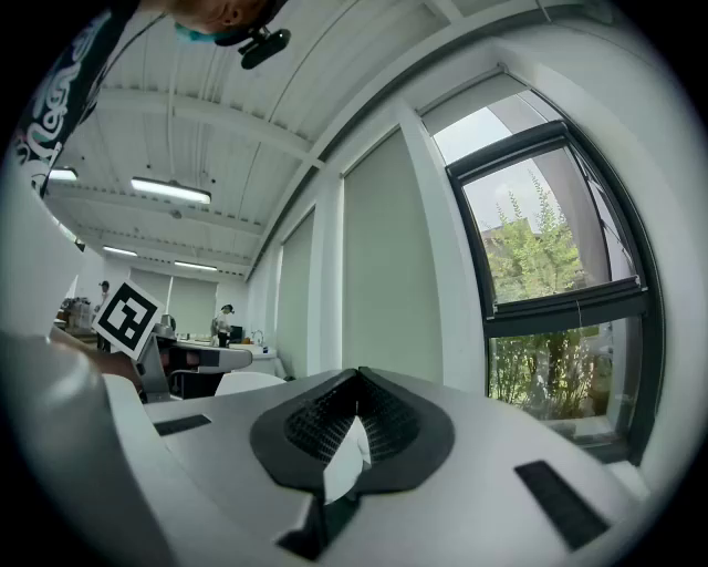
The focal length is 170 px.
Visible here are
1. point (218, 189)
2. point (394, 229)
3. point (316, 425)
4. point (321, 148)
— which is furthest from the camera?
point (218, 189)

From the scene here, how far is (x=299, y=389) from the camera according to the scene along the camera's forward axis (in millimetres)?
72

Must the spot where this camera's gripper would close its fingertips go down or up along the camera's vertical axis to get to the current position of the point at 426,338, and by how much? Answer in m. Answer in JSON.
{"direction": "down", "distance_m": 0.204}

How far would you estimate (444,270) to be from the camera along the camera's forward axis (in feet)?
1.792

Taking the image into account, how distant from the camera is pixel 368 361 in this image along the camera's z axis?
3.299 feet

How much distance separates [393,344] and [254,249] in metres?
3.960

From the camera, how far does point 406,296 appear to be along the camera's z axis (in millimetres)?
864

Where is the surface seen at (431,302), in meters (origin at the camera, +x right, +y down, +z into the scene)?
(0.364, 0.087, 0.747)

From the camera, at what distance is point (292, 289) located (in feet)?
7.125

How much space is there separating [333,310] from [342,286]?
207 millimetres

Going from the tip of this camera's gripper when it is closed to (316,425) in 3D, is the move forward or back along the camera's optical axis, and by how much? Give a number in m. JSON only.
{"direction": "back", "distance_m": 0.043}

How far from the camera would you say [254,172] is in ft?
5.622

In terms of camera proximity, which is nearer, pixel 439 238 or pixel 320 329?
pixel 439 238

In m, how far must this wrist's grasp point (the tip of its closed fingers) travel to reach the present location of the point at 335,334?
1.173

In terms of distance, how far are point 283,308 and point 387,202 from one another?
2073mm

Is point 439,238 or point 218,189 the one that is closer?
point 439,238

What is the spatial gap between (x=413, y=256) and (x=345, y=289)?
0.600 metres

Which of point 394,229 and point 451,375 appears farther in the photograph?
point 394,229

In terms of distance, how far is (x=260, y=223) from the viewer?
9.150 ft

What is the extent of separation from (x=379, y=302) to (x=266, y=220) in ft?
9.160

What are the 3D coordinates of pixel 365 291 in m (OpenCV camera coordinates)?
(0.071, 0.049, 1.107)

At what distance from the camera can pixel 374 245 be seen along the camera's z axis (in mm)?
1103

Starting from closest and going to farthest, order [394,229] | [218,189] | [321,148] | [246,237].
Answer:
[394,229] → [321,148] → [218,189] → [246,237]

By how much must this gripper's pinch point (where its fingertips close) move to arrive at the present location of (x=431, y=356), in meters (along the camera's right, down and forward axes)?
(0.365, 0.280, 0.598)

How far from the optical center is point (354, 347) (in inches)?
44.25

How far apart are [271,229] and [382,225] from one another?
7.767 ft

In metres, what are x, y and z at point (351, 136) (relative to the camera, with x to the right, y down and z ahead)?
(-0.034, -1.338, 1.225)
